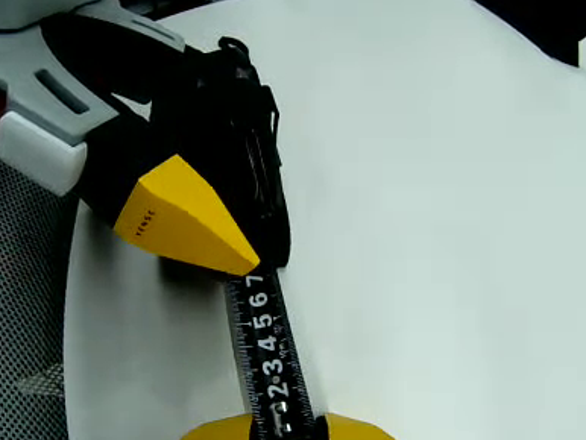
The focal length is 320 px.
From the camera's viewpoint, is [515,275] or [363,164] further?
[363,164]

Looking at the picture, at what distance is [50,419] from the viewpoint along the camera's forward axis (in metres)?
0.120

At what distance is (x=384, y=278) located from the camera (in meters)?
0.147

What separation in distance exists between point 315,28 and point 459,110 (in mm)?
177

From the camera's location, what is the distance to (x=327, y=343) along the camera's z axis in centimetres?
13.2

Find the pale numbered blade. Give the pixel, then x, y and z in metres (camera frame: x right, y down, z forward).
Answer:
(267, 349), at (-0.009, 0.047, 0.111)

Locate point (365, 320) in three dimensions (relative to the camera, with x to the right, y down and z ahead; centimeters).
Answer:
(3.3, 4.5, 13.7)

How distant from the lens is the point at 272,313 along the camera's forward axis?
118 millimetres

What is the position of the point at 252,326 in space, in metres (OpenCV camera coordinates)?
(-0.015, 0.040, 0.116)

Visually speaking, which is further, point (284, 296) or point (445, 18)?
point (445, 18)

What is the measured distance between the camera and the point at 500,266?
0.480 feet

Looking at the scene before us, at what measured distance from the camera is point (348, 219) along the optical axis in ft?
0.545

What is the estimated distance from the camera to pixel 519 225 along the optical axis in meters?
0.159

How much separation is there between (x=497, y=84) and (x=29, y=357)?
1.392 feet

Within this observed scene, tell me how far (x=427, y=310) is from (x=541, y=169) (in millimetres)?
153

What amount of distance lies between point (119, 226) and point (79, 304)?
9.4 cm

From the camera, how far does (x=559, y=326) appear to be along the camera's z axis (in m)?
0.124

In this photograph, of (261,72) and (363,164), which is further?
(261,72)
